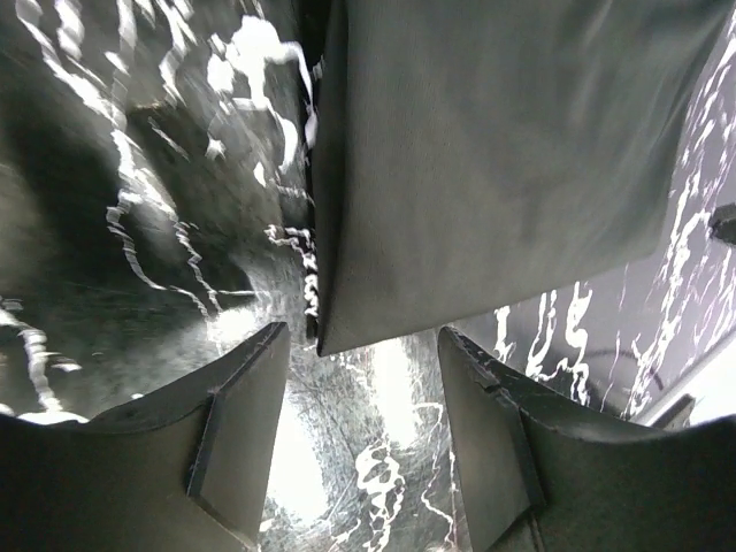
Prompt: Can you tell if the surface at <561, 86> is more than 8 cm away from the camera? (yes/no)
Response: yes

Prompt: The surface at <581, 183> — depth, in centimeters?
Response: 23.0 cm

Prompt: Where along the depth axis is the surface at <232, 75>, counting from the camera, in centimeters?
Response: 12.7 cm

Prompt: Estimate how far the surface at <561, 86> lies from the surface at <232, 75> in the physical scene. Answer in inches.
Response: 5.9 in

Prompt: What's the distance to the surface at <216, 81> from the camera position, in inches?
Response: 4.9 in

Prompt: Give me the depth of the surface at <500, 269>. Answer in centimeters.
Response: 22.2 cm

